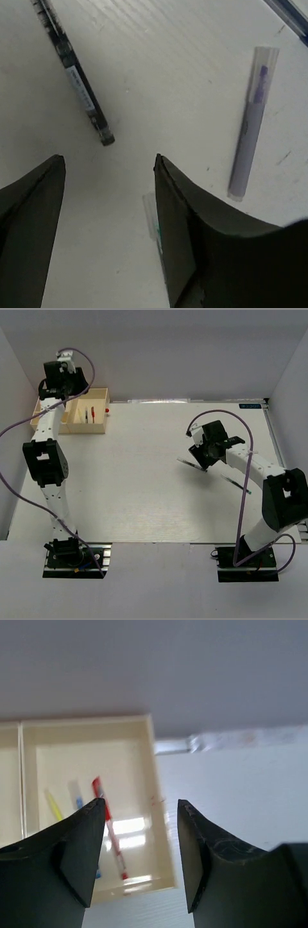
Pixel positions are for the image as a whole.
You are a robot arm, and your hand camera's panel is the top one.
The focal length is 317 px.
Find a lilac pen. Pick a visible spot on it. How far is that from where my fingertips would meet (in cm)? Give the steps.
Where the fingertips would meet: at (109, 163), depth ≈ 14.9 cm
Lilac pen: at (250, 123), depth ≈ 22.5 cm
Ahead = object depth − fingertip depth = 22.5 − 14.9 = 7.6 cm
Right of the fingertips ≈ 9.7 cm
Down from the fingertips ≈ -2.0 cm
Distance = √(ahead² + right² + down²) = √(7.6² + 9.7² + (-2.0)²) = 12.5 cm
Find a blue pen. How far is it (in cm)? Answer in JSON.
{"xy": [292, 10], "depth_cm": 20.4}
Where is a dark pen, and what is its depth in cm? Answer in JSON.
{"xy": [58, 43], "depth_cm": 18.4}
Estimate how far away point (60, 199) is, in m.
0.141
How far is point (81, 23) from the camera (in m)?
0.186
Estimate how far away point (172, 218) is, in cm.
9.8
